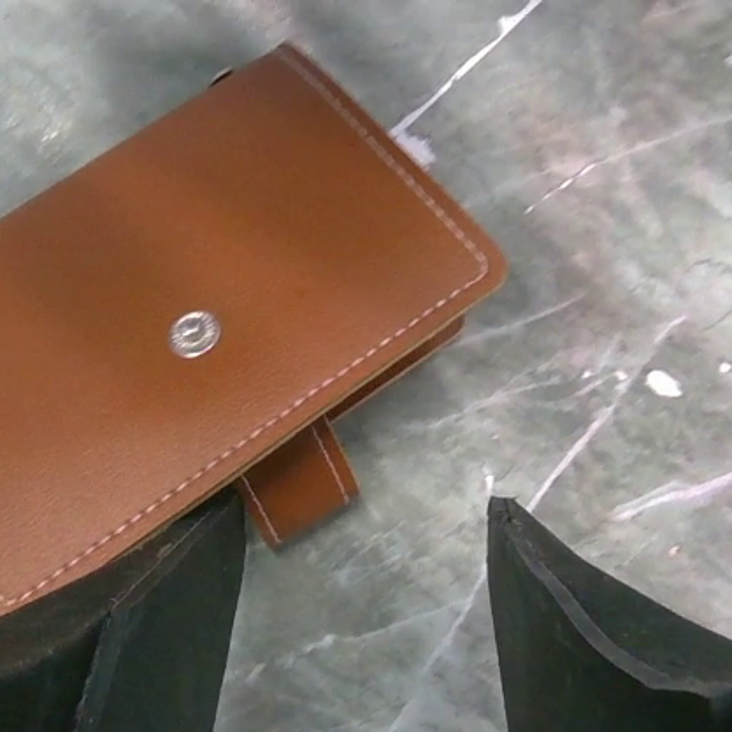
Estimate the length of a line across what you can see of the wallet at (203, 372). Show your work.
Actual span: about 8.3 cm
Endpoints: (77, 171), (303, 530)
Apparent span = sqrt((303 - 77)^2 + (530 - 171)^2) = 424 px
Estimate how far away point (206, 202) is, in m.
0.142
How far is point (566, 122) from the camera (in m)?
0.179
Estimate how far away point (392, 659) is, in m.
0.165
